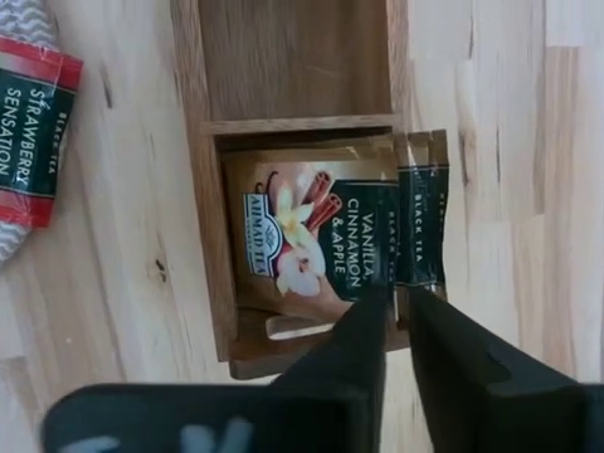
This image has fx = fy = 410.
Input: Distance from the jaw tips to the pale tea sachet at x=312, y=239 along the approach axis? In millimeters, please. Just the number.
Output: 40
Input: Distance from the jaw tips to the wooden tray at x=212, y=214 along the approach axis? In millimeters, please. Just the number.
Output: 36
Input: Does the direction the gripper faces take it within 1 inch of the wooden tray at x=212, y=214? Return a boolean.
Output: False
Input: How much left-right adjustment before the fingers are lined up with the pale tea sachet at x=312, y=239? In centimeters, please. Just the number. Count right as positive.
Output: -3
